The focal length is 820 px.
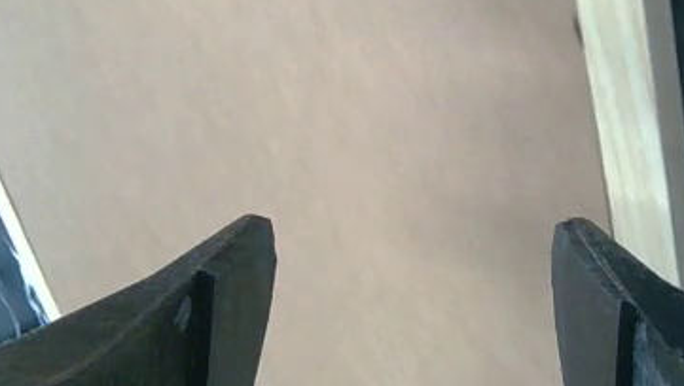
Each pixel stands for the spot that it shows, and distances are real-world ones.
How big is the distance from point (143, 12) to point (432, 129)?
4.64 inches

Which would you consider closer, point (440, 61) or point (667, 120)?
point (667, 120)

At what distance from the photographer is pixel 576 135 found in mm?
196

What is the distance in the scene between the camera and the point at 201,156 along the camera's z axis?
0.985 feet

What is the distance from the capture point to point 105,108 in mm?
328

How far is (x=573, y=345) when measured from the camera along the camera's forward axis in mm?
125

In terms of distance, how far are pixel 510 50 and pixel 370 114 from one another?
52 millimetres

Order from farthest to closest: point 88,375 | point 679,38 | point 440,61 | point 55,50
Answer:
point 55,50 → point 440,61 → point 679,38 → point 88,375

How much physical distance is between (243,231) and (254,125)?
0.139m

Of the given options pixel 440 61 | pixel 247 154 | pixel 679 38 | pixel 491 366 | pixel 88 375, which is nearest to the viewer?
pixel 88 375

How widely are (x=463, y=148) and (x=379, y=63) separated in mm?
33

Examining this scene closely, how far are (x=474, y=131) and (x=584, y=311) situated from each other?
108 millimetres

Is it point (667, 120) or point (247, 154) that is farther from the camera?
point (247, 154)

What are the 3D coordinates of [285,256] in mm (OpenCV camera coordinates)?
(-19, 22, 296)

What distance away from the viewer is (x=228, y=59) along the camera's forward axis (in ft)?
0.875

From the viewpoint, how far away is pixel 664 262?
192 mm

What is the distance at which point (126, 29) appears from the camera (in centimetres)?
29.6

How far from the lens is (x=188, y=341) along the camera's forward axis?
10.6cm

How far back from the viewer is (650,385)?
7.9 centimetres

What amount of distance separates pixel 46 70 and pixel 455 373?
0.203 m

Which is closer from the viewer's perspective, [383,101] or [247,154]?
[383,101]

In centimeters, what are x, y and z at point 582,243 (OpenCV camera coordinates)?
(3.7, 0.8, 12.3)

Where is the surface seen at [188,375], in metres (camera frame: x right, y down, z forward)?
(-0.018, 0.022, 0.106)
